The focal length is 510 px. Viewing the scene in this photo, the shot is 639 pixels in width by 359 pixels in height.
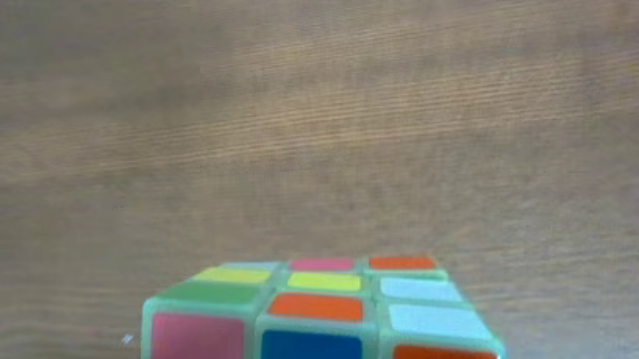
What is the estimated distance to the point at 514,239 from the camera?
0.270 meters

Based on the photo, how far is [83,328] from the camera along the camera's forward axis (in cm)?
28.2

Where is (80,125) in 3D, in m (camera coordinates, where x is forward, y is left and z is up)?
(0.295, 0.142, 0.032)

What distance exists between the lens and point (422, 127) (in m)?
0.280

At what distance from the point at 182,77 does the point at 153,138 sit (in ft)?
0.128

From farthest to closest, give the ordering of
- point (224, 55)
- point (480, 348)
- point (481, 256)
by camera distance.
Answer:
point (224, 55) → point (481, 256) → point (480, 348)

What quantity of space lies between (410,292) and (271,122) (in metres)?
0.201

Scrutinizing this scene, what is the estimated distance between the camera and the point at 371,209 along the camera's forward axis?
27.7 cm

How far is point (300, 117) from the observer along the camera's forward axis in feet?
0.937

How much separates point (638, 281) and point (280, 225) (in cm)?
18.8

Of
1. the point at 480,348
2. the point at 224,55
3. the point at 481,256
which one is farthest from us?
the point at 224,55

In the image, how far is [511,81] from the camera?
27.9 centimetres

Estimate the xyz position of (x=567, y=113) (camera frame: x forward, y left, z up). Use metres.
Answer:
(0.275, -0.131, 0.035)

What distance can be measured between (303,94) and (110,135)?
11.6cm

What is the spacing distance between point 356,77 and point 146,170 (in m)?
0.131

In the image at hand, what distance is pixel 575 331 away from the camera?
0.263 m

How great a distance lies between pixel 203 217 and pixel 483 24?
18.7cm

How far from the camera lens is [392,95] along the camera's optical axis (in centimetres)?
28.3

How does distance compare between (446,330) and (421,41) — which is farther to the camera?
(421,41)

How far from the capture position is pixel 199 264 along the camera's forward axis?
0.922ft

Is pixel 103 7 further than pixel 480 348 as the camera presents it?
Yes

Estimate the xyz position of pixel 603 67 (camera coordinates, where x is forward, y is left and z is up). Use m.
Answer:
(0.276, -0.150, 0.059)

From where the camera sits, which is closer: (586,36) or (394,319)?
(394,319)
